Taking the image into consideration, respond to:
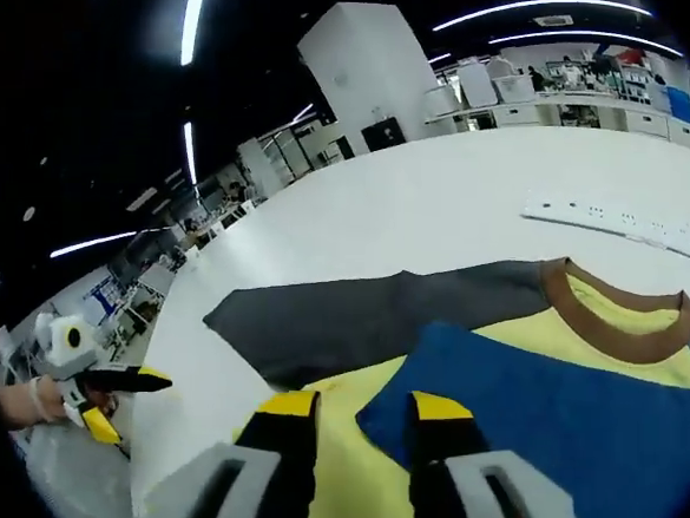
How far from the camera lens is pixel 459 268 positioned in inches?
7.95

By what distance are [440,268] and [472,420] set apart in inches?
6.27

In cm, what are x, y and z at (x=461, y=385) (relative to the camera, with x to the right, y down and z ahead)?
(6.3, 6.9, 11.2)

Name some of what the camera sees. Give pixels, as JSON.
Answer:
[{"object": "white power strip", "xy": [630, 217]}, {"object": "blue sleeve", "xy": [558, 400]}, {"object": "brown collar", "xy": [623, 329]}]

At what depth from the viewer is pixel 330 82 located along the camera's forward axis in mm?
2433

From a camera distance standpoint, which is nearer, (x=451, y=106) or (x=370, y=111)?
(x=451, y=106)

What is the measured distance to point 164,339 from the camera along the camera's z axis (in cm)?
41.0

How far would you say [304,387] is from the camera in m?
0.16

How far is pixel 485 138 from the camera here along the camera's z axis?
1.876ft

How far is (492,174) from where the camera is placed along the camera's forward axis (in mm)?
343

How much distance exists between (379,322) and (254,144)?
19.236ft

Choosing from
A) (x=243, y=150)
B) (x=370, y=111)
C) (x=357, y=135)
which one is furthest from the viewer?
(x=243, y=150)

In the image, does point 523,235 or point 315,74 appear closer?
point 523,235

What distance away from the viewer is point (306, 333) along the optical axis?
0.22 metres

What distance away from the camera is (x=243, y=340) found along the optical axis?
0.850 ft

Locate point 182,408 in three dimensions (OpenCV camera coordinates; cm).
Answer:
(-19.1, 16.5, 20.0)

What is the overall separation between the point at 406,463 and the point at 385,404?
0.04 meters

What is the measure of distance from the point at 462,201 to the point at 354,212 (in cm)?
20.7
